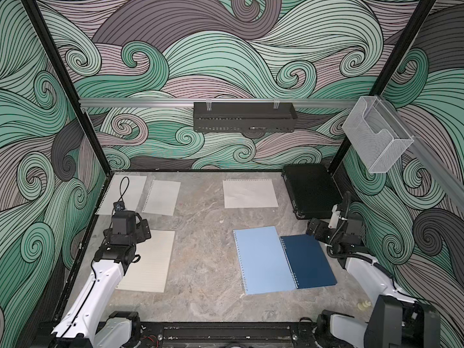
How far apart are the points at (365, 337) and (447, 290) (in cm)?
43.0
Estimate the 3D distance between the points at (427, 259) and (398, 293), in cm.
42.5
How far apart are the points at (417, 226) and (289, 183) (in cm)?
48.3
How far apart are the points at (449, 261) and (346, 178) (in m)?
0.55
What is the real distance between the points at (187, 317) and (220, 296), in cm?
13.1
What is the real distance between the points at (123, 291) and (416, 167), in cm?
108.4
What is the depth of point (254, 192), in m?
1.15
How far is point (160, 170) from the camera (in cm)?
124.0
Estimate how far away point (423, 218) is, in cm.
74.7
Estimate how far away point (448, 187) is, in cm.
63.9
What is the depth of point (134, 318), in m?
0.67
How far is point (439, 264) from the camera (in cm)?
69.5
